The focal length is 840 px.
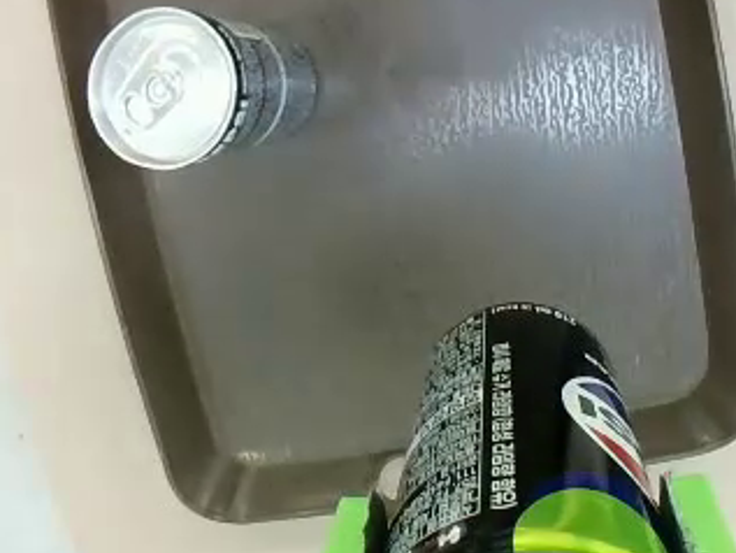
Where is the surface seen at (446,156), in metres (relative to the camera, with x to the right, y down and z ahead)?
(0.035, -0.053, 0.372)

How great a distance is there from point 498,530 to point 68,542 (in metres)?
0.412

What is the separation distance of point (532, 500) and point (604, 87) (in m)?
0.271

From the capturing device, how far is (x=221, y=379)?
414 mm

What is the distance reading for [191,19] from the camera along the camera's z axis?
0.839 feet

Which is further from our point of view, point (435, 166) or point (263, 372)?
point (263, 372)

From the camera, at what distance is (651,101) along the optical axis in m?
0.352

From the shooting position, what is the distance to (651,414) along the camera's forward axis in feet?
1.261

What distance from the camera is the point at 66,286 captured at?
0.417 meters

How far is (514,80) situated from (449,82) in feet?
0.094

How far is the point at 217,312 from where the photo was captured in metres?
0.406

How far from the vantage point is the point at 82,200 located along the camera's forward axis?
404 millimetres

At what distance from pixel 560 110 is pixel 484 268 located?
8.0cm

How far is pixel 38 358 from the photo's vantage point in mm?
430

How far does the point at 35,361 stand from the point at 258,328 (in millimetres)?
131

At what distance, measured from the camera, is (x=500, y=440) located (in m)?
0.143

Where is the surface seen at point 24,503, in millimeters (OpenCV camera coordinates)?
(-204, 131, 456)

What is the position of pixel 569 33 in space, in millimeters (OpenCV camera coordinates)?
(87, -107, 351)

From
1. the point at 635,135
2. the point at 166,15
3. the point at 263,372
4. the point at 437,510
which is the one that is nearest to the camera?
the point at 437,510

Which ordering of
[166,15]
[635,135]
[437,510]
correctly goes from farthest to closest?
[635,135] > [166,15] > [437,510]

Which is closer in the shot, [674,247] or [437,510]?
[437,510]

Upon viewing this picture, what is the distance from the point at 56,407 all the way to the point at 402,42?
26.3 cm

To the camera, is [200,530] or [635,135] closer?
[635,135]
